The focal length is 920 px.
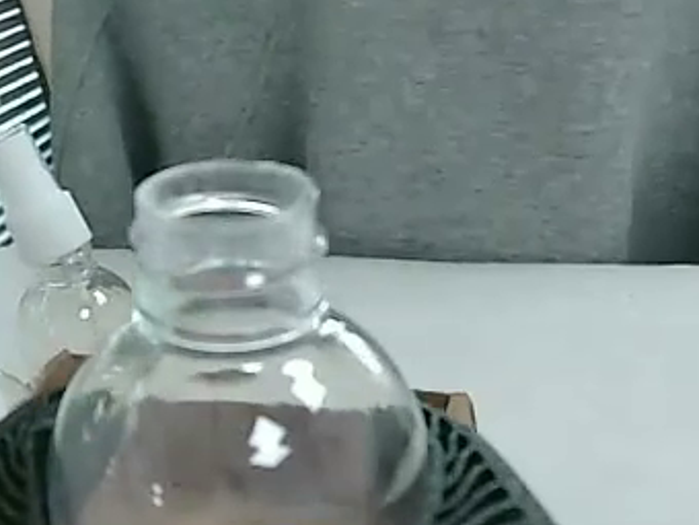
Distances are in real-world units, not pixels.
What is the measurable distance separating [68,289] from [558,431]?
7.21 inches

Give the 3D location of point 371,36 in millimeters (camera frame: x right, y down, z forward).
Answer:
(11, -114, 473)

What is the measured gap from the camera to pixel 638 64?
45.6 cm

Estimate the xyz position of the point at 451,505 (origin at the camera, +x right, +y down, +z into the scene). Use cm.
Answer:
(1.1, 2.7, 10.5)

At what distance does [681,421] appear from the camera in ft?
1.15

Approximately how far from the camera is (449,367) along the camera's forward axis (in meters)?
0.39

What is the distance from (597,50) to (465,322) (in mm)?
145

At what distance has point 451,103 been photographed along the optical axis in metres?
0.47

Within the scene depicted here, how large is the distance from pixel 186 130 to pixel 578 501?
1.081 ft

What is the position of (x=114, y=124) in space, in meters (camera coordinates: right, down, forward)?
(-0.146, -0.086, 0.566)

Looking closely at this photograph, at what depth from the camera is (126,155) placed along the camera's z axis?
576mm

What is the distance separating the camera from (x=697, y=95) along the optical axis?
46.8 centimetres

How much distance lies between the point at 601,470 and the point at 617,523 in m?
0.03

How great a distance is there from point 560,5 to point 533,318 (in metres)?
0.15

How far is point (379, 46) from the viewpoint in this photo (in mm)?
473

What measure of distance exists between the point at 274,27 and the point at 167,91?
0.280ft

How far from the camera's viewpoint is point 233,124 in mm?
531

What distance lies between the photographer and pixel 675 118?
0.47m
